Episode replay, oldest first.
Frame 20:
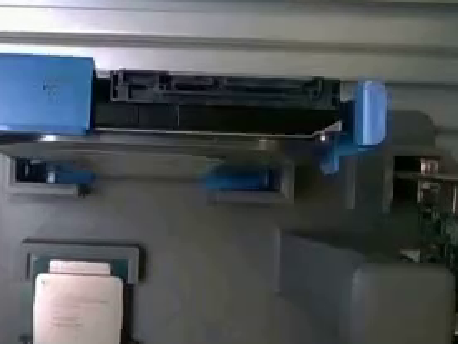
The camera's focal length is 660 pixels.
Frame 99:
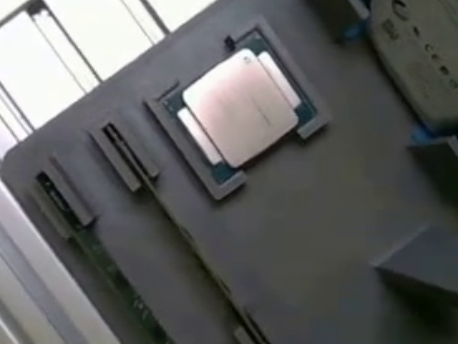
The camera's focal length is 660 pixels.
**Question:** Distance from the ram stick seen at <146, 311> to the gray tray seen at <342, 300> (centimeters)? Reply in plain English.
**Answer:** About 9.2 cm apart.

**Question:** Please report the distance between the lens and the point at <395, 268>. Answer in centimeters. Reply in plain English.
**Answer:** 30.2 cm.

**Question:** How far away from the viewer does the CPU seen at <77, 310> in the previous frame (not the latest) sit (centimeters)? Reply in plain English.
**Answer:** I'd estimate 29.8 cm.

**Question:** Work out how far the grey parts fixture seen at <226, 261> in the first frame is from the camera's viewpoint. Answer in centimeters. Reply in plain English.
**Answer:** Somewhere near 32.3 cm.

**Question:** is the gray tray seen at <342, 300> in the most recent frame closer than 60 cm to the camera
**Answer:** Yes

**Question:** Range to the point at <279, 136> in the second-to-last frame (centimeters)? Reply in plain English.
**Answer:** It's 17.8 cm away.

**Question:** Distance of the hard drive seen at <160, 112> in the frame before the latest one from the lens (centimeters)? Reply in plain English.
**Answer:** Estimated at 17.2 cm.

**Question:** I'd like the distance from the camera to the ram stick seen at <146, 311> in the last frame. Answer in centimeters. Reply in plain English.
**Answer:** About 29.7 cm from the camera.

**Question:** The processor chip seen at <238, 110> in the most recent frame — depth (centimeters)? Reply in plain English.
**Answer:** That's 29.7 cm.

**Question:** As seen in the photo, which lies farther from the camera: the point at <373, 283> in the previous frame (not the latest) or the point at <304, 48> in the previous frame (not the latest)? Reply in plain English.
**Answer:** I'd go with the point at <304, 48> in the previous frame (not the latest).

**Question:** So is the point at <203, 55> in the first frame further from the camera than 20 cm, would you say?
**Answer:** Yes

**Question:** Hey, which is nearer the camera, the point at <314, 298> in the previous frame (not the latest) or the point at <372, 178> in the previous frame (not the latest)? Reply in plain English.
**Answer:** The point at <314, 298> in the previous frame (not the latest) is in front.

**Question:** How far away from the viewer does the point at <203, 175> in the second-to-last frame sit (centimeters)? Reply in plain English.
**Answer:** Approximately 30.3 cm.

